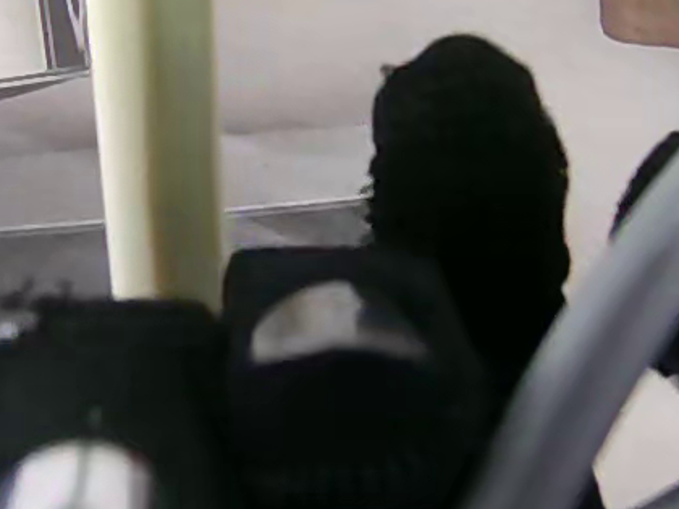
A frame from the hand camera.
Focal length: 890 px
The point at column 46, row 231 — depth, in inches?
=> 13.9 in
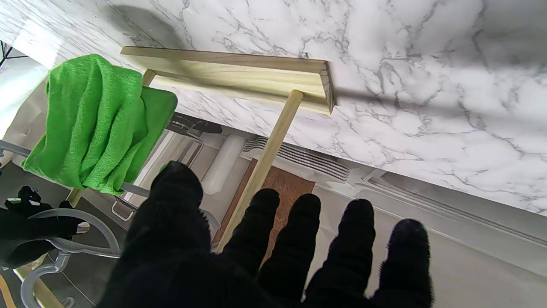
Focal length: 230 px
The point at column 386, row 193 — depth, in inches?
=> 18.2 in
